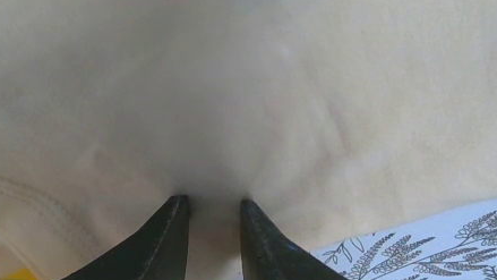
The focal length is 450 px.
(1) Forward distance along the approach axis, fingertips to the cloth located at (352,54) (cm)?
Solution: 1.3 cm from the fingertips.
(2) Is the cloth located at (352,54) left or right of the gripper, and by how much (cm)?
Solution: Roughly 3.7 cm to the right for the cloth located at (352,54).
